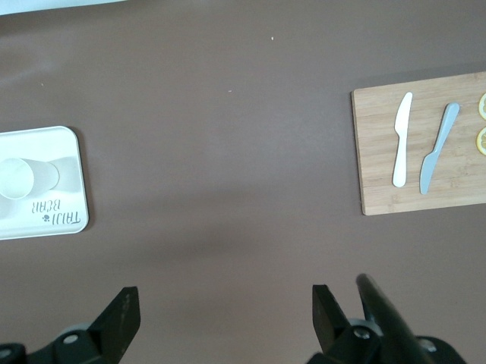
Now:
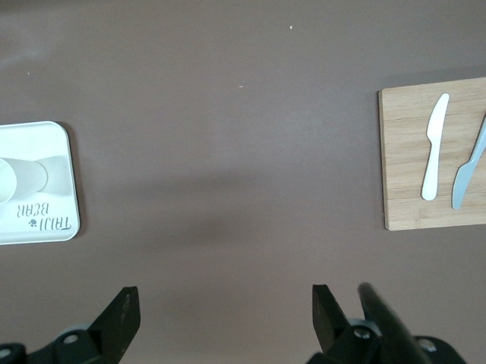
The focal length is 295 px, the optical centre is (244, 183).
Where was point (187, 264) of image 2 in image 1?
[185, 251]
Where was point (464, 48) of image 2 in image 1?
[423, 53]
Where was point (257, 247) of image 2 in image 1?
[248, 234]
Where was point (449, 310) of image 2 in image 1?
[423, 287]
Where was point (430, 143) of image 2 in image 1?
[398, 136]
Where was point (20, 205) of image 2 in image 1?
[34, 202]
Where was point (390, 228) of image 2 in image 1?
[367, 213]
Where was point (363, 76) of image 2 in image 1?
[337, 79]
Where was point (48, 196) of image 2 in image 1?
[60, 193]
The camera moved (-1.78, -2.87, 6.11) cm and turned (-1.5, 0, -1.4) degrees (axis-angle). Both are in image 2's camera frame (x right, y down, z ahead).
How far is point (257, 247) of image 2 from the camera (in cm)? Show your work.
Same point in image 1: (248, 234)
Lens distortion: small
Without the rotation = (248, 234) rotated by (1.5, 0, 1.4) degrees = (247, 226)
Disparity in y = 226 - 247 = -21 px
Pixels from centre = 226 - 183 = 43 px
Depth = (focal length * move down - pixels from centre * move ahead) / disparity = (295 * (-2.87) - 43 * 6.11) / (-21) = (-846.65 - 262.73) / (-21) = -1109.38 / (-21) = 52.8 cm
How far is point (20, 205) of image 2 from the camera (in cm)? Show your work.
Same point in image 1: (34, 202)
Lens distortion: small
Without the rotation = (34, 202) rotated by (1.5, 0, 1.4) degrees = (34, 189)
Disparity in y = 189 - 205 = -16 px
Pixels from centre = 189 - 183 = 6 px
Depth = (focal length * move down - pixels from centre * move ahead) / disparity = (295 * (-2.87) - 6 * 6.11) / (-16) = (-846.65 - 36.66) / (-16) = -883.31 / (-16) = 55.2 cm
